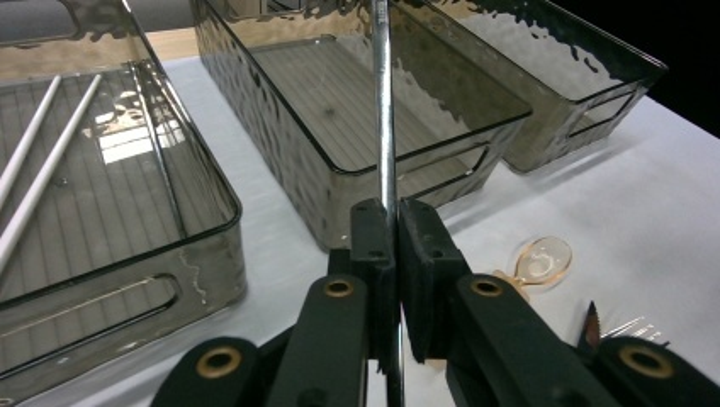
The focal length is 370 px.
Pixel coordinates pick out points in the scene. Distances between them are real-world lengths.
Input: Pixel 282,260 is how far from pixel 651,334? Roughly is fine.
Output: approximately 24 cm
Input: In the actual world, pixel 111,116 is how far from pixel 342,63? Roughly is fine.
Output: approximately 22 cm
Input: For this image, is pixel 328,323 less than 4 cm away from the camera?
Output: no
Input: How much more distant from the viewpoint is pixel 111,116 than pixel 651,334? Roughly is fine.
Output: approximately 4 cm
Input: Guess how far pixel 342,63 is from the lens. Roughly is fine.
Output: approximately 38 cm
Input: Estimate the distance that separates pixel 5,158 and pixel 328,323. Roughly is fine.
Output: approximately 30 cm
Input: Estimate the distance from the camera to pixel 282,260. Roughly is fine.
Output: approximately 23 cm
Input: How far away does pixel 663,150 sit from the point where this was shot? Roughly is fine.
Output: approximately 38 cm
